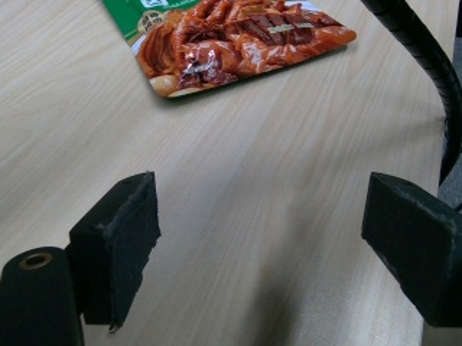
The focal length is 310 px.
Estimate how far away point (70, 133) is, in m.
0.190
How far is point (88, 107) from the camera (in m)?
0.203
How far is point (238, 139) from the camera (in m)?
0.189
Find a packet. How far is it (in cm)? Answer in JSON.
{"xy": [205, 43], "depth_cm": 22.3}
